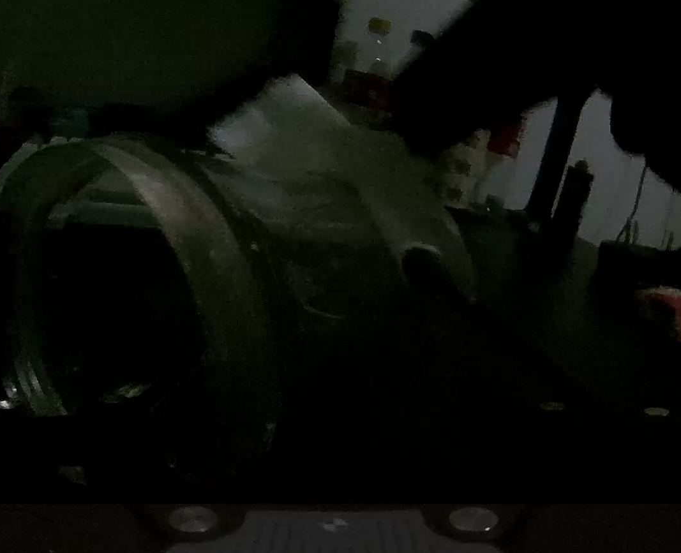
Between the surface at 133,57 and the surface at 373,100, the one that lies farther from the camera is the surface at 373,100.
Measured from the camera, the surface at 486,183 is 0.663 metres away.
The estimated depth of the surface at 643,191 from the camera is 0.931 metres.
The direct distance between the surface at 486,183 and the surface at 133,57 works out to 0.514 metres.
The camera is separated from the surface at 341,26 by 0.596 metres.
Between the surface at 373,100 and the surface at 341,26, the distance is 0.119 metres.
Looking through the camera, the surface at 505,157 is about 0.647 metres away.
